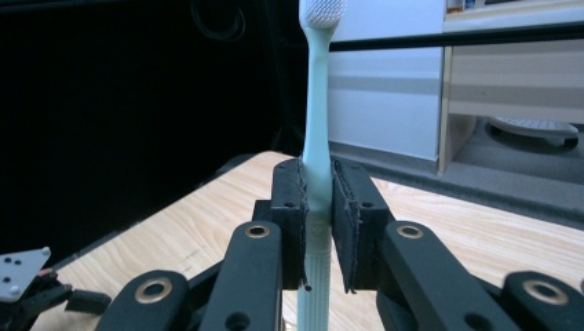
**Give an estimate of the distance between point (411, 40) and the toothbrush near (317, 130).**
113.5 centimeters

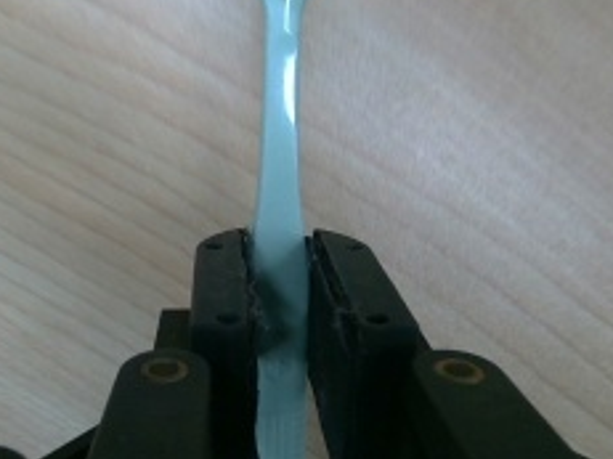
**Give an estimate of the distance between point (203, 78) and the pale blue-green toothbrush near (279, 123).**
2.1 centimeters

